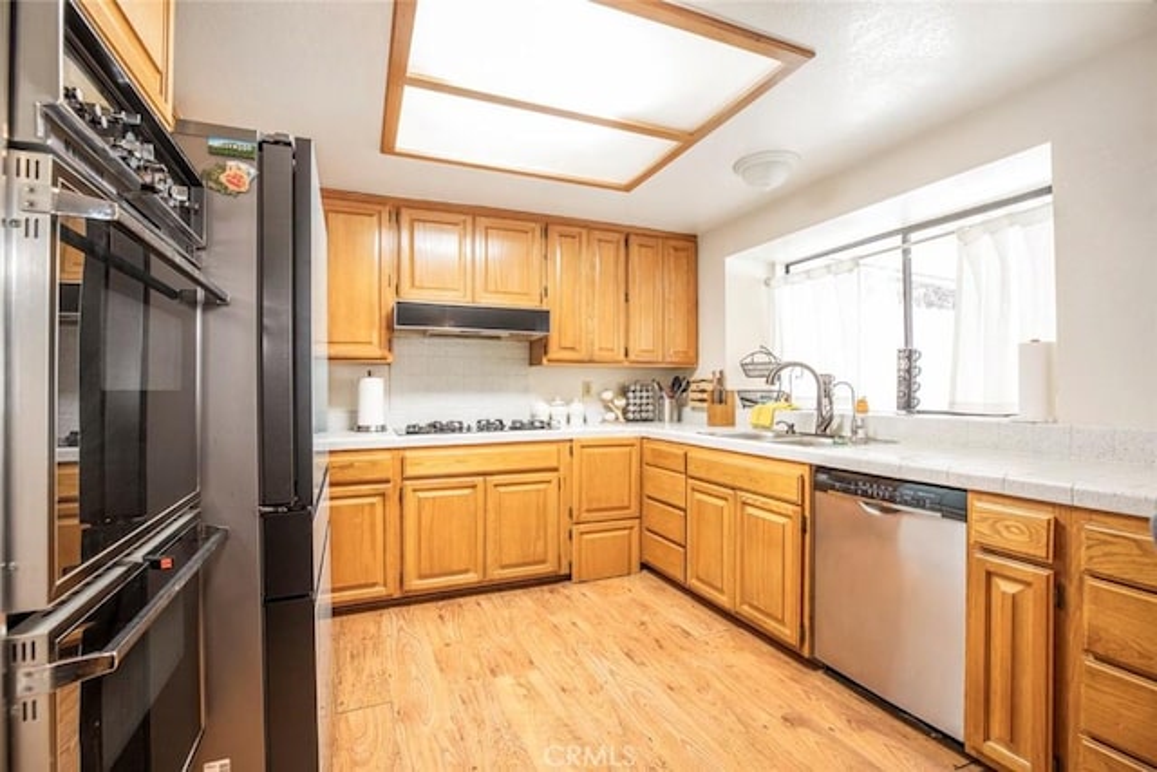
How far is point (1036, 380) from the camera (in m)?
1.97
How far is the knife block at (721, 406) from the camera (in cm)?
352.0
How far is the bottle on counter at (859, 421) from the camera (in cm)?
261.3
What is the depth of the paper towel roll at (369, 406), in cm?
311.9
